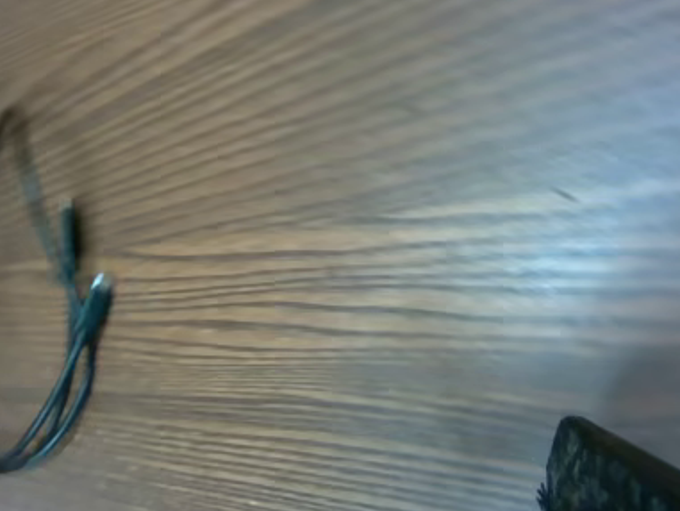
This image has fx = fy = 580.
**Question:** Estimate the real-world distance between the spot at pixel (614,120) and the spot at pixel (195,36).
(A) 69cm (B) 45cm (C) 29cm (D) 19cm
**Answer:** D

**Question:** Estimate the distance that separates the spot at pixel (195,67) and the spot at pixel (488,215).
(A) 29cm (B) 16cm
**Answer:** B

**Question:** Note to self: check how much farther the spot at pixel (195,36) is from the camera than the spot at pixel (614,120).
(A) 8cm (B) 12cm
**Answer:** A

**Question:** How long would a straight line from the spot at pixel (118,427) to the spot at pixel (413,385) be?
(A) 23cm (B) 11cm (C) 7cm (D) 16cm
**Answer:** D

